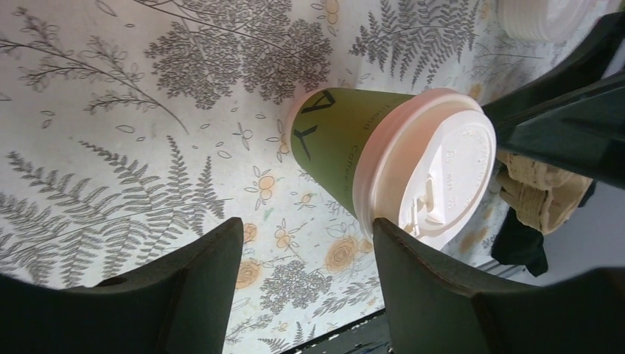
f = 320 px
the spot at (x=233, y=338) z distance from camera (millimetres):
284
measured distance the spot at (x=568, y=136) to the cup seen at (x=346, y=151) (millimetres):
124
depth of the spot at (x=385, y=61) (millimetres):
260
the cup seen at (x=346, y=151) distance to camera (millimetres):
160
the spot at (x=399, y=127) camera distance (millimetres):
137
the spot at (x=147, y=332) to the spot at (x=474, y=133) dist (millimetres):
149
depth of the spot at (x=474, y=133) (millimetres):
150
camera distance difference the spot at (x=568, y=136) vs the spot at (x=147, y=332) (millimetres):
108
